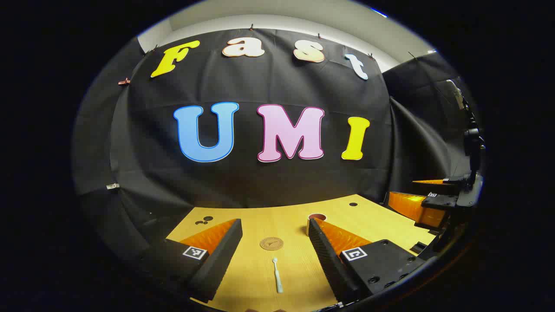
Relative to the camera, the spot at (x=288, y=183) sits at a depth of 0.743 m.
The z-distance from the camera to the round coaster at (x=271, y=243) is 0.438 m.
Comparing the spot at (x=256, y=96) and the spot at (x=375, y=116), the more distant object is the spot at (x=375, y=116).
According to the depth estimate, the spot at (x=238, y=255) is 0.355 m from the camera.
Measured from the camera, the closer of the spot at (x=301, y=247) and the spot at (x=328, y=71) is the spot at (x=301, y=247).
